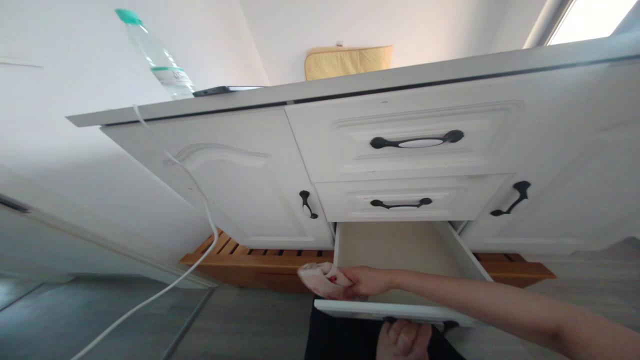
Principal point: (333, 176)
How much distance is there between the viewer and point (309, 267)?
0.345 metres

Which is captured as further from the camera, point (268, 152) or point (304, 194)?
point (304, 194)

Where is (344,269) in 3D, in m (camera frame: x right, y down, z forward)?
(0.024, 0.274, 0.346)

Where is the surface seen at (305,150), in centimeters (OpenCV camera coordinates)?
(-5.2, -6.8, 29.3)

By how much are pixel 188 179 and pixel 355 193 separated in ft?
1.394

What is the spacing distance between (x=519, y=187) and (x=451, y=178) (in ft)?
0.504

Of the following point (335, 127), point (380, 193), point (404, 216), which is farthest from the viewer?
point (404, 216)

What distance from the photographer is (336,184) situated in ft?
1.164

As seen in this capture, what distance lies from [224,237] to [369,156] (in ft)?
3.264

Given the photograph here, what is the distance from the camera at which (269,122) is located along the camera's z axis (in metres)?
0.260

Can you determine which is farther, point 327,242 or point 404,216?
point 327,242

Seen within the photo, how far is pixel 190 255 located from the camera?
75.1cm

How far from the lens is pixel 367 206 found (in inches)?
15.90

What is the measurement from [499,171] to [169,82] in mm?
760

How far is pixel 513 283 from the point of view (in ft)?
1.727

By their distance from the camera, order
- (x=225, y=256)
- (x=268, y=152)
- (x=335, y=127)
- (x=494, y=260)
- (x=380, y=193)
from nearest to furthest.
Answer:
1. (x=335, y=127)
2. (x=268, y=152)
3. (x=380, y=193)
4. (x=494, y=260)
5. (x=225, y=256)

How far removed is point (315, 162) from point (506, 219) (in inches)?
21.97

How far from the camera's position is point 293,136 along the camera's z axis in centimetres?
27.4

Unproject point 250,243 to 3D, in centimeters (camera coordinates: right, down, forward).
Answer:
(-35.6, 37.3, 66.4)

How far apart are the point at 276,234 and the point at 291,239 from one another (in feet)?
0.207

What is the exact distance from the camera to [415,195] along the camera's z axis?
35.6cm

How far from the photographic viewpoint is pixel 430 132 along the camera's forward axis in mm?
237

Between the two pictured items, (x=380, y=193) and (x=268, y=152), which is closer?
(x=268, y=152)
